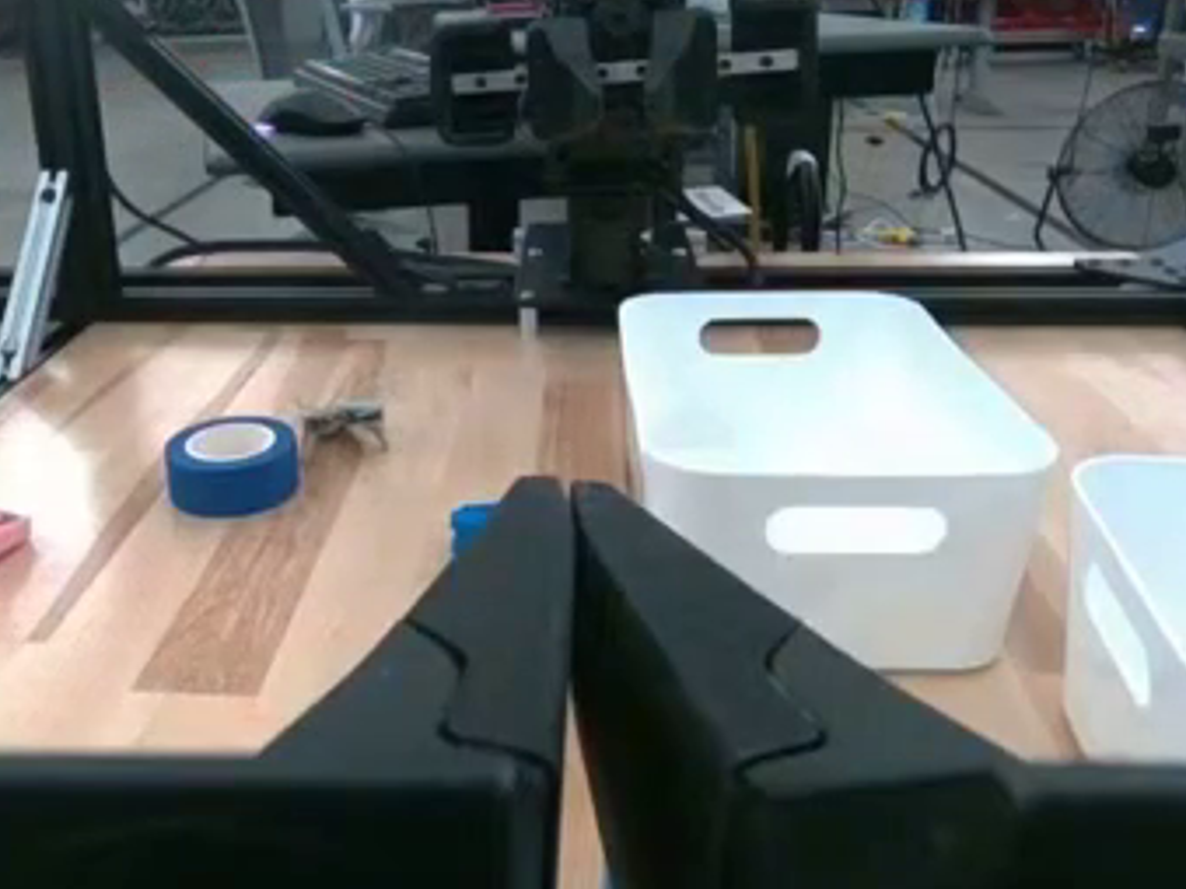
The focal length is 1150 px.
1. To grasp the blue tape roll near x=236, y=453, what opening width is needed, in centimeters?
6.0 centimeters, roughly.
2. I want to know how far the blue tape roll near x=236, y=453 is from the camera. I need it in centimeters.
Around 53.2 centimeters.
